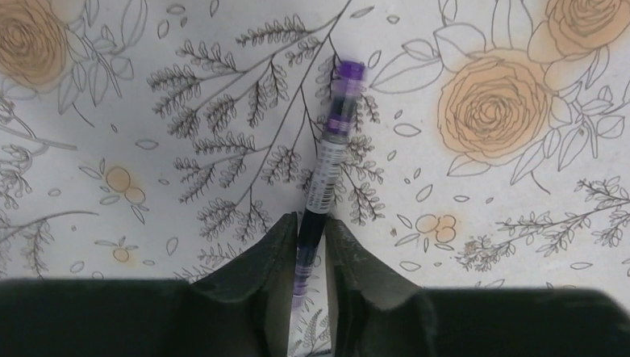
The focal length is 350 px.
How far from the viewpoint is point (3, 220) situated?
0.173 meters

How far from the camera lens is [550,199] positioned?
0.446 feet

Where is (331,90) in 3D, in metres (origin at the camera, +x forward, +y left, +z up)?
(0.129, -0.006, 0.032)

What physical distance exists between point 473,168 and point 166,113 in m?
0.124

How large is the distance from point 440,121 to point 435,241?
0.053 meters

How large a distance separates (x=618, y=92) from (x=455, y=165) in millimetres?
58

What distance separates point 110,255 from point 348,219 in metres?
0.122

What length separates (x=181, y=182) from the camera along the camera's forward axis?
0.152 metres

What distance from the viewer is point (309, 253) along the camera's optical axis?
0.151 meters

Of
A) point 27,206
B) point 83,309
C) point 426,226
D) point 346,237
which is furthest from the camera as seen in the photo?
point 27,206

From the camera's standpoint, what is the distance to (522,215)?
0.140 meters

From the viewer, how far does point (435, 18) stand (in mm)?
116

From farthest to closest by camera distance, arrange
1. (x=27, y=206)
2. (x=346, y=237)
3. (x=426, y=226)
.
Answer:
(x=27, y=206) → (x=426, y=226) → (x=346, y=237)

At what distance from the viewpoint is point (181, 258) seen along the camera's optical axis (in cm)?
16.9

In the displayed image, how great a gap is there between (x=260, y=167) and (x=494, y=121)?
92 millimetres

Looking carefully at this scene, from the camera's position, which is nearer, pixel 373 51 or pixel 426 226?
pixel 373 51

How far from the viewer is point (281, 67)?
0.420 feet

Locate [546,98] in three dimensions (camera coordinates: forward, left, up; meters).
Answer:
(0.122, -0.082, 0.028)

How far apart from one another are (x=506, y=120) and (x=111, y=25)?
0.150 m

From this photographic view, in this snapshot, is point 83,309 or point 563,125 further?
point 563,125

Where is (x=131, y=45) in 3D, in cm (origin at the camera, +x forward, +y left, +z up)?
(13.1, 6.9, 5.0)

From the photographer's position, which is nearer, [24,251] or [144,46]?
[144,46]

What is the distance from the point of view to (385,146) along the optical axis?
135mm
